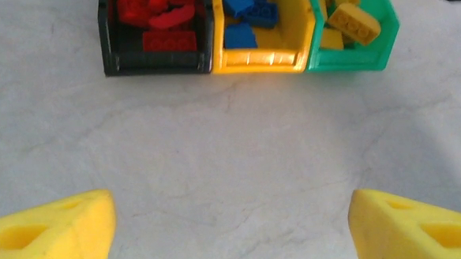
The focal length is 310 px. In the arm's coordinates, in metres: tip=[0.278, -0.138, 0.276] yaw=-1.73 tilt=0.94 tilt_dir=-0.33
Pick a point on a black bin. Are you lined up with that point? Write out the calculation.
Black bin: pixel (106, 2)
Spot straight below the gripper: (172, 233)
Error right in the picture ~ -0.090 m
Error up in the picture ~ 0.214 m
Picture right, in the arm's axes = (cos(yaw), sin(yaw)) = (cos(-1.73), sin(-1.73)) = (-0.159, -0.987)
Picture up, in the arm's axes = (-sin(yaw), cos(yaw)) = (0.987, -0.159)
Move = error right * picture right + error up * picture up = -0.090 * (-0.159, -0.987) + 0.214 * (0.987, -0.159) = (0.226, 0.055) m
New position = tip + move = (0.278, -0.138) + (0.226, 0.055) = (0.504, -0.083) m
Distance to move = sqrt(0.226**2 + 0.055**2) = 0.233 m
Lined up (within 0.02 m)? 0.233 >= 0.02, so no
